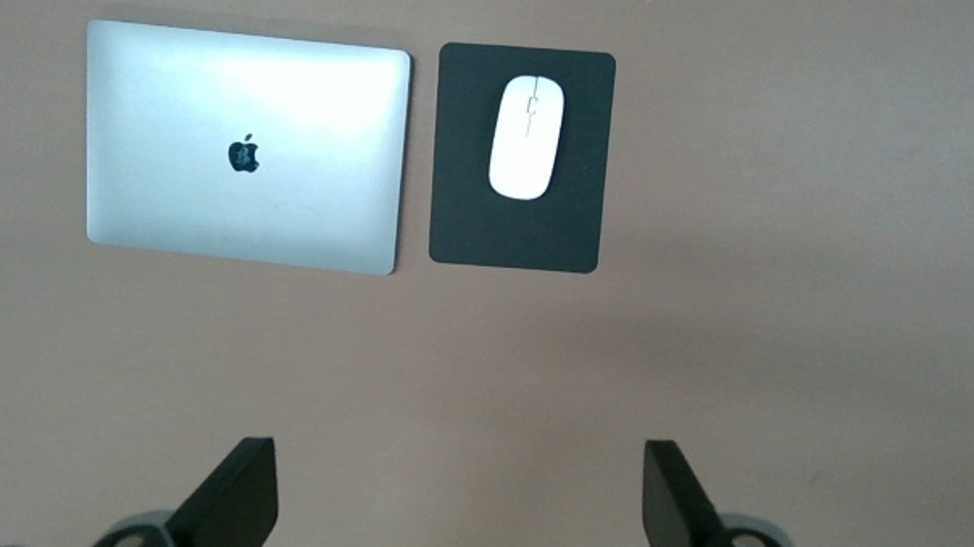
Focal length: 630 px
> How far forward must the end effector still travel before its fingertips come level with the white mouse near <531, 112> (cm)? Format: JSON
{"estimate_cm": 41.5}
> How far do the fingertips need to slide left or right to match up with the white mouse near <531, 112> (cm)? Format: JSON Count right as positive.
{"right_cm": 3.9}
